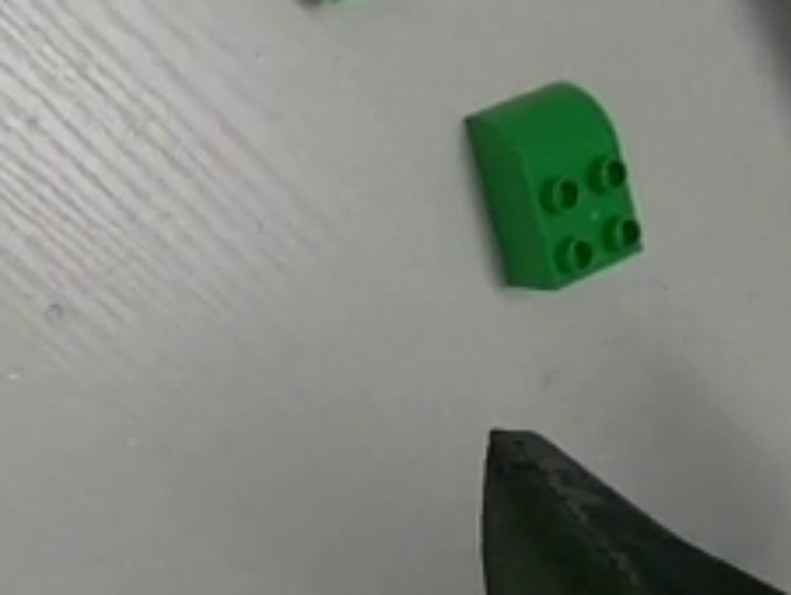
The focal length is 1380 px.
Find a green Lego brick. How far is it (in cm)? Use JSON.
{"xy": [547, 148], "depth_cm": 34.8}
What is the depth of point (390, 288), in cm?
35.1
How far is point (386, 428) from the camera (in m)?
0.354
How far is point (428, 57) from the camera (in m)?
0.350
